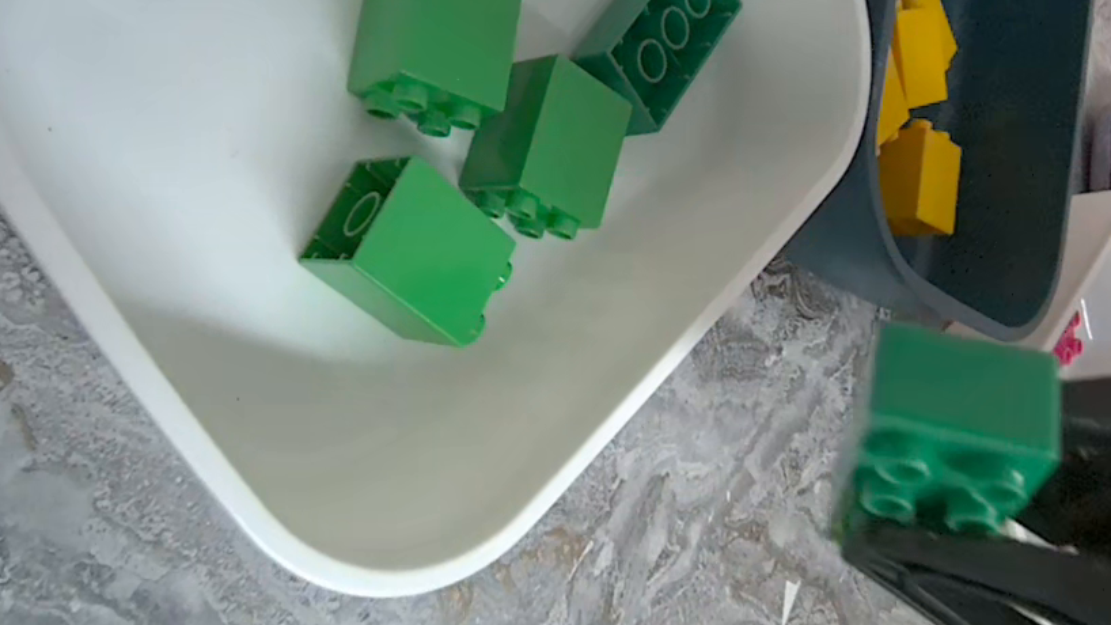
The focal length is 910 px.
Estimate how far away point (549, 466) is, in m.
0.223
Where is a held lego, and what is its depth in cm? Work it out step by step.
Position in the image: (954, 436)
Opposite edges: (866, 415), (1060, 454)
Apparent size = sqrt((1060 - 866)**2 + (454 - 415)**2) = 198 px
Actual size ~ 3.2 cm
Distance from the camera = focal length * actual size / apparent size = 910 * 3.2 / 198 = 14.7 cm
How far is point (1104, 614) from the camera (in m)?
0.162
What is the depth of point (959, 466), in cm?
16.1
